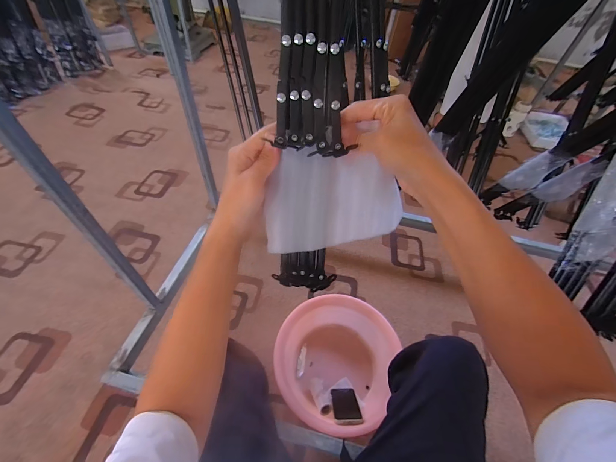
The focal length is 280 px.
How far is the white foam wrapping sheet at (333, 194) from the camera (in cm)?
30.2
